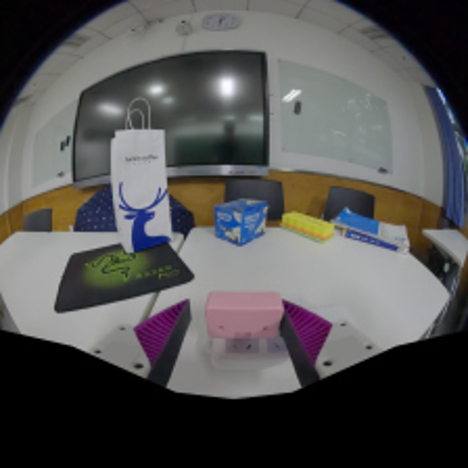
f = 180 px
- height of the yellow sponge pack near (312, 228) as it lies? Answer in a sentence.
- Its top is 1.7 in up.
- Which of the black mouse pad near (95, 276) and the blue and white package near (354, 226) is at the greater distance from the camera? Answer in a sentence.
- The farther one is the blue and white package.
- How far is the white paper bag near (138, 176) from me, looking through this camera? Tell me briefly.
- Roughly 13.9 in.
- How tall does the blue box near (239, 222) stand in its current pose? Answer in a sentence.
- It's 3.6 in tall.
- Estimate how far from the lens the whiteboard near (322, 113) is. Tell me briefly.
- Looks like 48.3 in.
